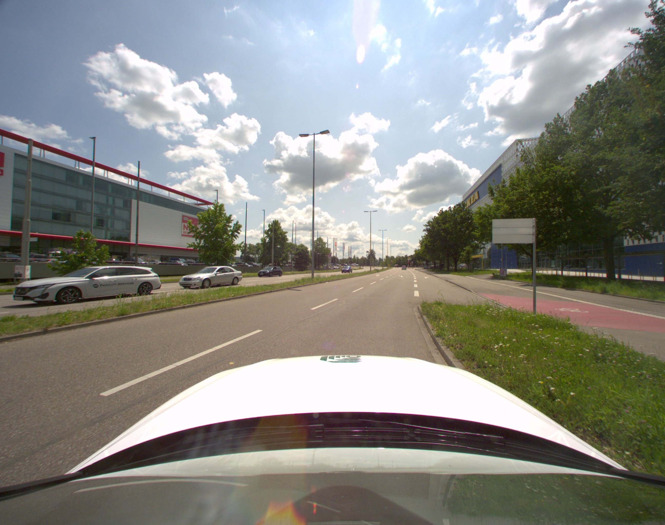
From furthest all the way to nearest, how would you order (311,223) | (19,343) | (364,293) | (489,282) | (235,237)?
(235,237)
(489,282)
(311,223)
(364,293)
(19,343)

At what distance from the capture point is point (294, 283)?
16137mm

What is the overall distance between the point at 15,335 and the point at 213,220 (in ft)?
113

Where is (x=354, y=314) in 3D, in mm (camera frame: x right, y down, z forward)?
(538, 1653, 7764)

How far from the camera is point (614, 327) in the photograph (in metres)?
6.35

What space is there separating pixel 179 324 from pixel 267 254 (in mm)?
44512

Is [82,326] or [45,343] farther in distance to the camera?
[82,326]

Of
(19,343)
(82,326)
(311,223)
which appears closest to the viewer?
(19,343)

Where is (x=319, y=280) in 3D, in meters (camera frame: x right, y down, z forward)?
(-1.42, 1.54, 19.62)

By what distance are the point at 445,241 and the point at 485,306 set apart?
49.0 metres

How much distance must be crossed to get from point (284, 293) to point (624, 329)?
11.7 m

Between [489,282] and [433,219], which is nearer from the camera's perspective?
[489,282]

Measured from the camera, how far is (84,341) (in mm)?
4567

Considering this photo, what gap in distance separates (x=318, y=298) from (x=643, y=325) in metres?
10.0

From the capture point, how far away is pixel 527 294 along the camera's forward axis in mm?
13871

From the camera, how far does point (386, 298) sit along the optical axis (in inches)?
465

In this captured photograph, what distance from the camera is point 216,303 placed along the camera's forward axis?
9.06 metres

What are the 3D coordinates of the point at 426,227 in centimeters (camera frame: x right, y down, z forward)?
(2034, -754, 5673)

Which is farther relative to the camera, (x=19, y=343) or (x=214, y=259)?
(x=214, y=259)

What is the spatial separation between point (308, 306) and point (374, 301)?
3.24 metres

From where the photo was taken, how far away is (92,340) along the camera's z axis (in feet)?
15.3

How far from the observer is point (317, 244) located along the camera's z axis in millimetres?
74101

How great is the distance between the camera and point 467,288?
17651 mm
